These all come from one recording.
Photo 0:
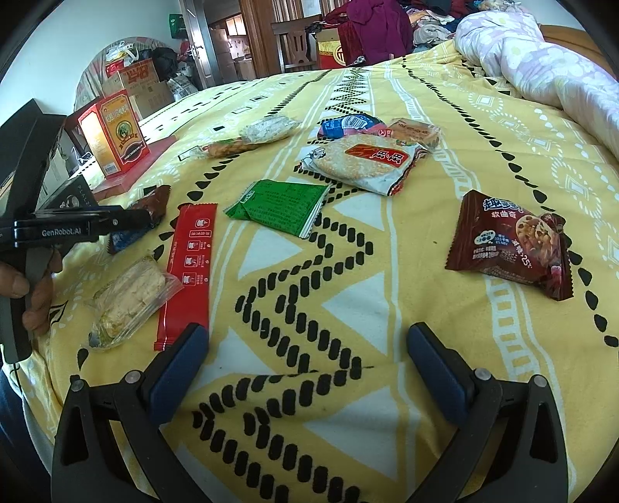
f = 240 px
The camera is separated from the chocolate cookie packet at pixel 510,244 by 9.3 cm.
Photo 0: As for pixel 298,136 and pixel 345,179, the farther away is pixel 298,136.
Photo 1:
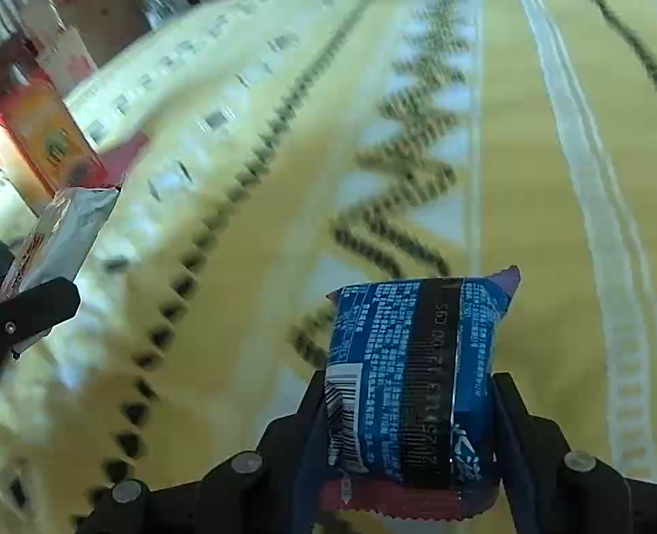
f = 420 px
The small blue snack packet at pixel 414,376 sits 9.7 cm from the camera.
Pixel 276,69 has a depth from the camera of 44.3 cm.
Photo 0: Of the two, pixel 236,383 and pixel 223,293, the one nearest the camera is pixel 236,383.
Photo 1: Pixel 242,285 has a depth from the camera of 22.9 cm.
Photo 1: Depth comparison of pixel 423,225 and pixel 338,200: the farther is pixel 338,200.
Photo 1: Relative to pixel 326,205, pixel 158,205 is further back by 7.8 cm.
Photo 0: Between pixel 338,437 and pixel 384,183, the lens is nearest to pixel 338,437.
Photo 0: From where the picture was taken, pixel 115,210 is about 13.5 cm away.
